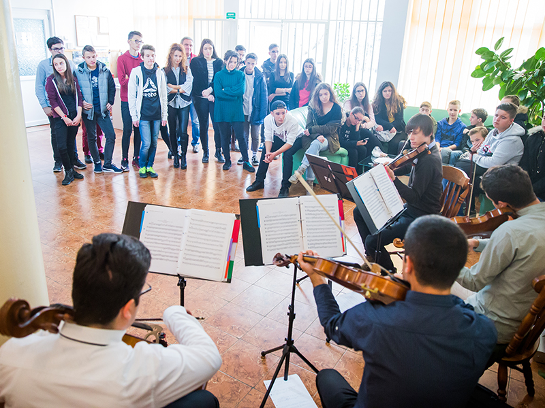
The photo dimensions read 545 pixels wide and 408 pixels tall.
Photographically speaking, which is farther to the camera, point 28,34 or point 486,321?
point 28,34

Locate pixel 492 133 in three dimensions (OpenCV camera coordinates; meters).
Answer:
(2.29, -0.73, 4.33)

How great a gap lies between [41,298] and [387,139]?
448 cm

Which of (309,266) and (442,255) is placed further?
(309,266)

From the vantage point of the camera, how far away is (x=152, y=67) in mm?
4968

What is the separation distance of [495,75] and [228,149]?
336 centimetres

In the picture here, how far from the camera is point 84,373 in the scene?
1101 millimetres

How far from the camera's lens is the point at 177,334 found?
140 cm

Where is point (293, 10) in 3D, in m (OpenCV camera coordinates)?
(0.40, -3.63, 7.85)

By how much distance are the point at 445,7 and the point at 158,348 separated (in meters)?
7.05

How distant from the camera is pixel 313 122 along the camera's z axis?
5091 millimetres

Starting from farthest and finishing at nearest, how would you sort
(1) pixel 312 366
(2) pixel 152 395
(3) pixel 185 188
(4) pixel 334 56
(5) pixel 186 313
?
(4) pixel 334 56 > (3) pixel 185 188 > (1) pixel 312 366 > (5) pixel 186 313 > (2) pixel 152 395

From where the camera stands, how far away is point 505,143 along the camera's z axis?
394 centimetres

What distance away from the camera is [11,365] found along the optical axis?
44.1 inches

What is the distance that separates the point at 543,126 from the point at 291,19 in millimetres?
5346

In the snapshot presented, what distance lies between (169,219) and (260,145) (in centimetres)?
544

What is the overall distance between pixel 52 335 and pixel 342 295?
2.15 m

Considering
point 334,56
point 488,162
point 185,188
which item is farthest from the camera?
point 334,56

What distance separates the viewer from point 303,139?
5.06 m

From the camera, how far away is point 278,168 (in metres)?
5.94

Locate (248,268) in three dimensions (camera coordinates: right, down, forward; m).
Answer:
(-0.18, 0.51, 3.31)

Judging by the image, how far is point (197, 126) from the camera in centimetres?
685

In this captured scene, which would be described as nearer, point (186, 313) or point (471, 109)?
point (186, 313)
